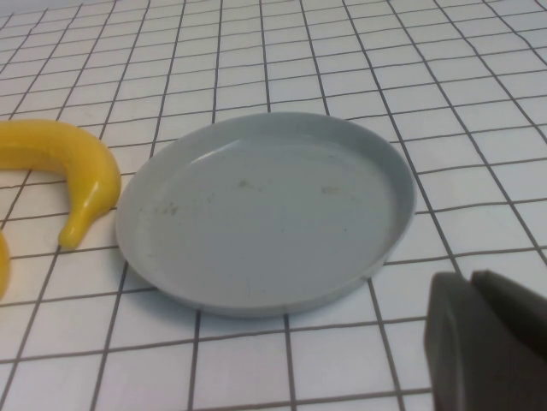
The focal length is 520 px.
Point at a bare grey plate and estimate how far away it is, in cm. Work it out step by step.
Location: (265, 214)
Opposite edges: (117, 237), (414, 191)
Apparent size = √((414 − 117)² + (237 − 191)²) = 301 px
Physical size ≈ 18.4 cm
Depth = focal length × physical size ÷ apparent size = 520 × 18.4 ÷ 301 = 31.8 cm
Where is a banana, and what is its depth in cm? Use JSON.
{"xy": [57, 147], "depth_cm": 37.8}
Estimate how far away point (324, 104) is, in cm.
43.8
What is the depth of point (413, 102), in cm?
42.5
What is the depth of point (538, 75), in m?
0.43
